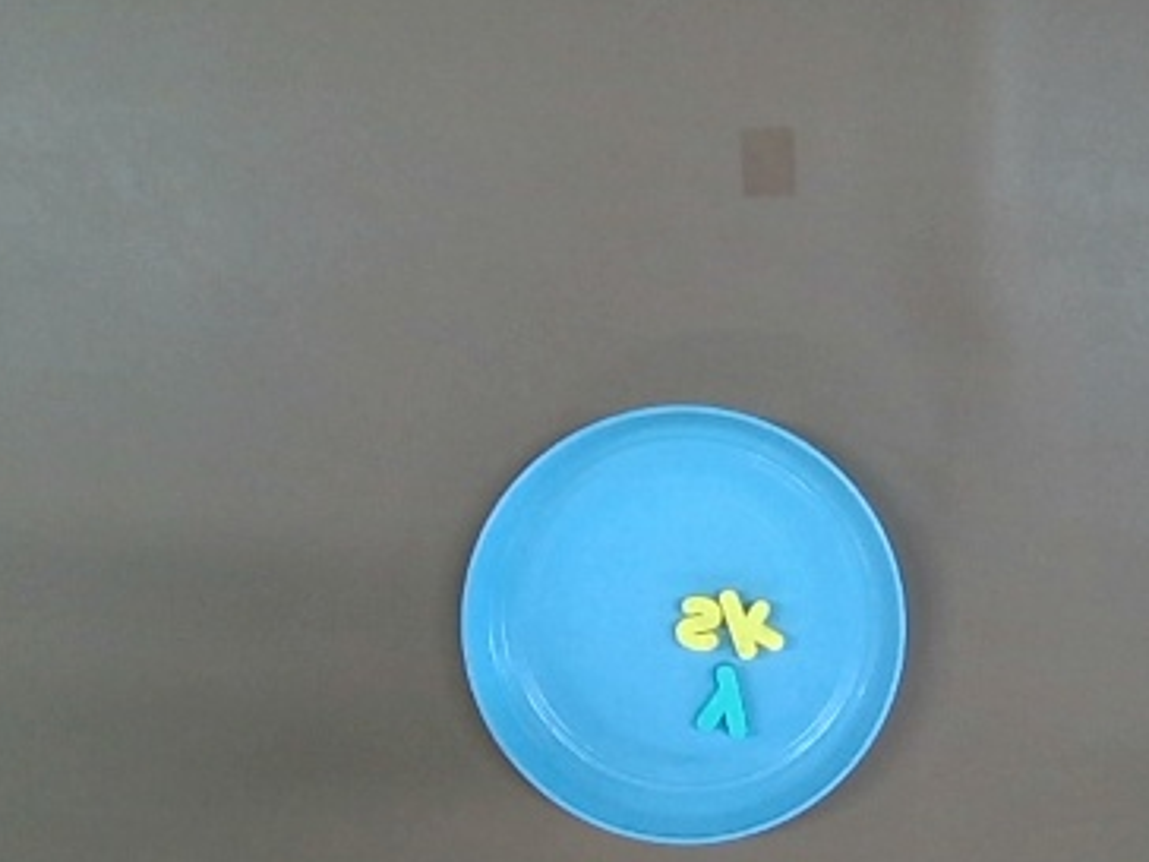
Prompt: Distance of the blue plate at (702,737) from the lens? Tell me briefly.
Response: It's about 56.7 centimeters away.

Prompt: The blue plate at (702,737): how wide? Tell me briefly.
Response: About 19.8 centimeters.

